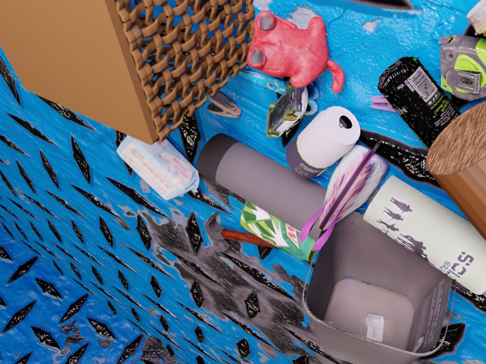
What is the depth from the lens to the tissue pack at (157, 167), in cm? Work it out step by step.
Edges: (127, 135), (185, 193)
Real size parallel to the image plane ≈ 17.0 cm
Apparent size = √((185 - 127)² + (193 - 135)²) = 82 px
Focal length ≈ 460 px
Depth = focal length × real size / apparent size = 460 × 17.0 / 82 = 95.4 cm
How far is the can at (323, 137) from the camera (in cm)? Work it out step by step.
Edges: (294, 172), (353, 114)
Real size parallel to the image plane ≈ 11.6 cm
Apparent size = √((353 - 294)² + (172 - 114)²) = 83 px
Depth = focal length × real size / apparent size = 460 × 11.6 / 83 = 64.3 cm
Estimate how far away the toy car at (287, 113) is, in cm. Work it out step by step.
Edges: (307, 88), (266, 135)
Real size parallel to the image plane ≈ 8.7 cm
Apparent size = √((307 - 266)² + (135 - 88)²) = 62 px
Depth = focal length × real size / apparent size = 460 × 8.7 / 62 = 64.5 cm
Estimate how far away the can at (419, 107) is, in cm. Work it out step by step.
Edges: (390, 65), (442, 129)
Real size parallel to the image plane ≈ 9.4 cm
Apparent size = √((442 - 390)² + (129 - 65)²) = 82 px
Depth = focal length × real size / apparent size = 460 × 9.4 / 82 = 52.7 cm
